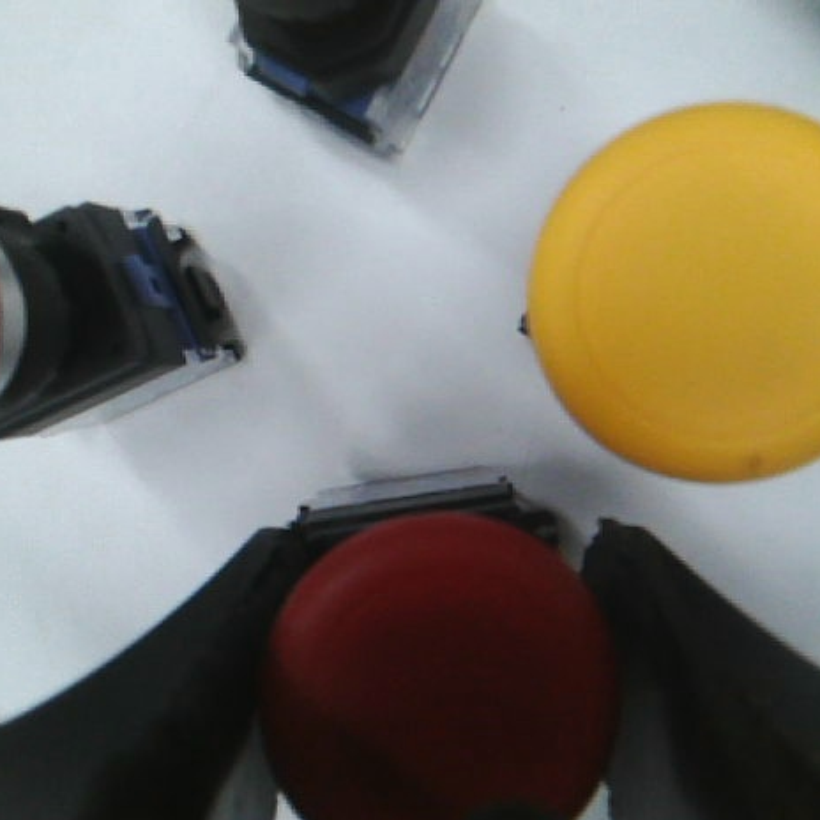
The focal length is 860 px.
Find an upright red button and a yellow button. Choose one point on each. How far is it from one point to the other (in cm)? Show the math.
Upright red button: at (435, 683), depth ≈ 9.2 cm
Yellow button: at (725, 292), depth ≈ 8.5 cm
Offset across the image ≈ 5.0 cm
Depth offset = 9.2 − 8.5 = 0.7 cm
Distance = √(offset across the image² + depth offset²) = √(5.0² + 0.7²) = 5.0 cm
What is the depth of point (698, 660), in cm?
8.3
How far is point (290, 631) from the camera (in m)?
0.095
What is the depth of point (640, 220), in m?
0.087
